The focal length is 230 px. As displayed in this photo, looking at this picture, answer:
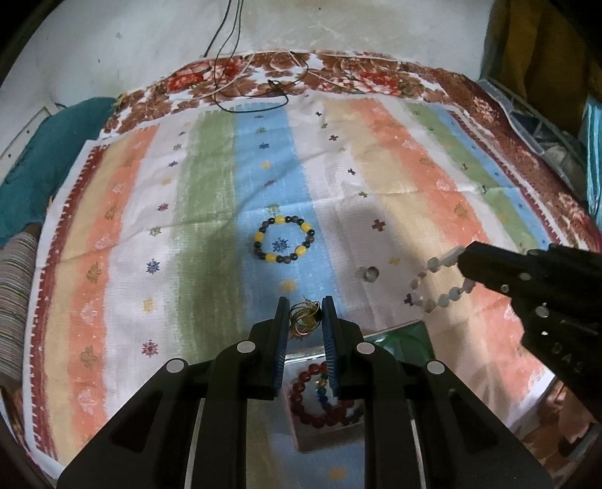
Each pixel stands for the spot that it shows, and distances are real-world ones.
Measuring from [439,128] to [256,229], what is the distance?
1.985ft

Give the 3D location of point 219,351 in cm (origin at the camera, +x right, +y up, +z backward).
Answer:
(-9.4, -11.3, -22.4)

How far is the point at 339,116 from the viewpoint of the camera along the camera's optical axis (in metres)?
0.489

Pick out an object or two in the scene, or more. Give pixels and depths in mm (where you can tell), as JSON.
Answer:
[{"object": "yellow-and-dark bead bracelet", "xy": [283, 241]}, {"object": "pale bead bracelet", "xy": [433, 290]}, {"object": "striped cloth", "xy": [395, 181], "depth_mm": 376}]

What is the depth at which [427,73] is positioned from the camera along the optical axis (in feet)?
2.201

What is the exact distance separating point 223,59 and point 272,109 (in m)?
0.420

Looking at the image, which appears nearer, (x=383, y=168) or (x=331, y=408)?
(x=331, y=408)

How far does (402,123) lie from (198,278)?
589mm

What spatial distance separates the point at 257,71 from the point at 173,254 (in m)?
0.695

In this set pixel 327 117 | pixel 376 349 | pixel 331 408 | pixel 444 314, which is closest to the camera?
pixel 376 349

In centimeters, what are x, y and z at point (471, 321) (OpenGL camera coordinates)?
(23.0, -10.0, -24.8)

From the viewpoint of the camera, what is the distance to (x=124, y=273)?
0.859ft

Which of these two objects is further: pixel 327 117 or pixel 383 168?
pixel 327 117

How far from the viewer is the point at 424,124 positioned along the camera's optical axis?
1.713ft

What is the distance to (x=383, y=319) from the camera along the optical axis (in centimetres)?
25.6

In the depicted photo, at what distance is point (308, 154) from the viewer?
40.6cm

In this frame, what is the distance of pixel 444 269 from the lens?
29.0cm

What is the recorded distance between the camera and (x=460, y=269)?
0.120 meters
